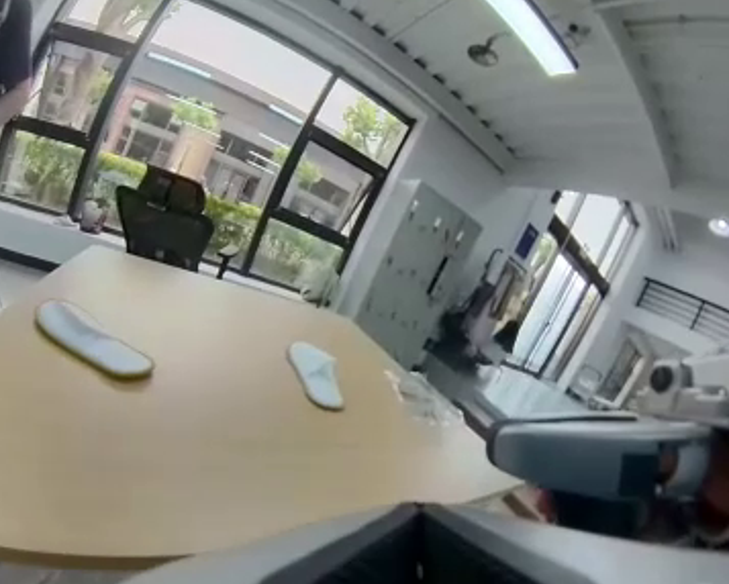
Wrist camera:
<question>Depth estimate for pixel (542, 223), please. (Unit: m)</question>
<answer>3.88 m</answer>
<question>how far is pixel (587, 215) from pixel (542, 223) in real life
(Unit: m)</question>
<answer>1.51 m</answer>
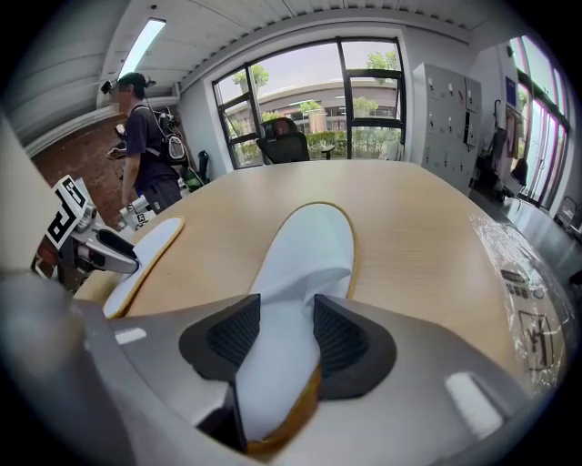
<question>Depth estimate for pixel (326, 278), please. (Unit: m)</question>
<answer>0.12 m</answer>
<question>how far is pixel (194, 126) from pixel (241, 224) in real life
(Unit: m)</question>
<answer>3.80 m</answer>
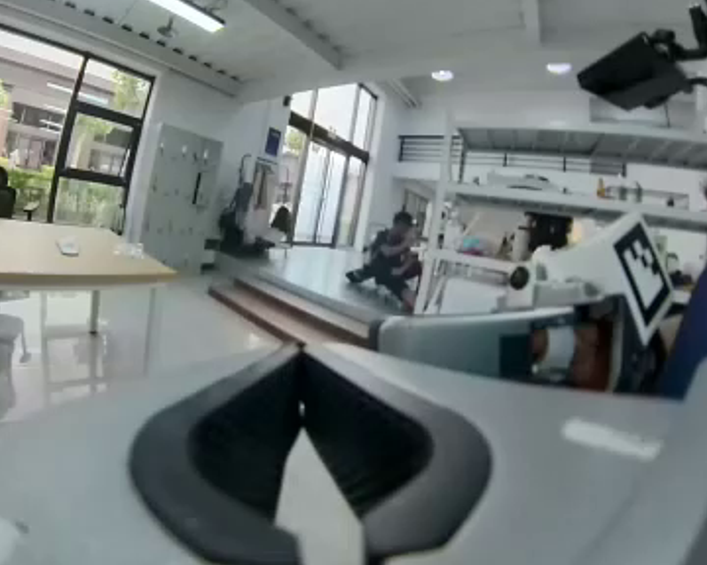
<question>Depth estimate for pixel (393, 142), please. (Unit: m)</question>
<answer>6.12 m</answer>
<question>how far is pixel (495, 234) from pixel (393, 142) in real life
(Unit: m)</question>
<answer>5.09 m</answer>
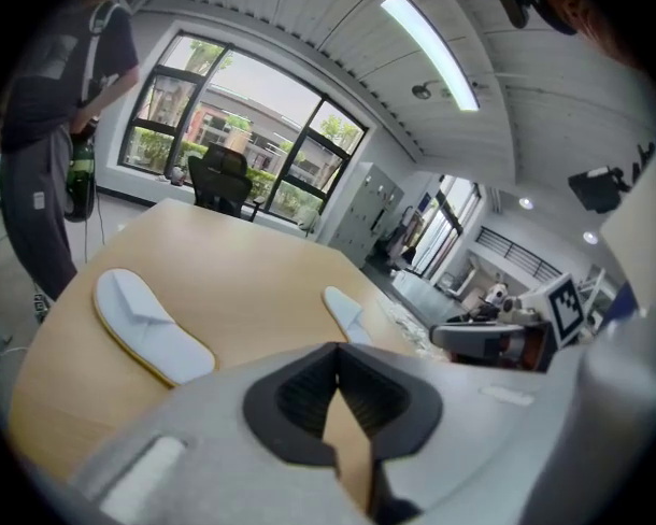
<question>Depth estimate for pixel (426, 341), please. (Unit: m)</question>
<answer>0.51 m</answer>
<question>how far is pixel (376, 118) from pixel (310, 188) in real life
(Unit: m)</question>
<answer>1.62 m</answer>
